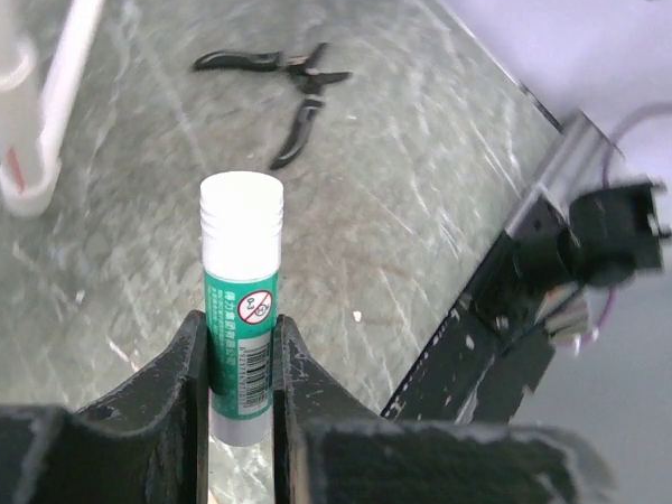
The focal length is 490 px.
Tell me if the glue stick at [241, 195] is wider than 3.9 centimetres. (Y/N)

N

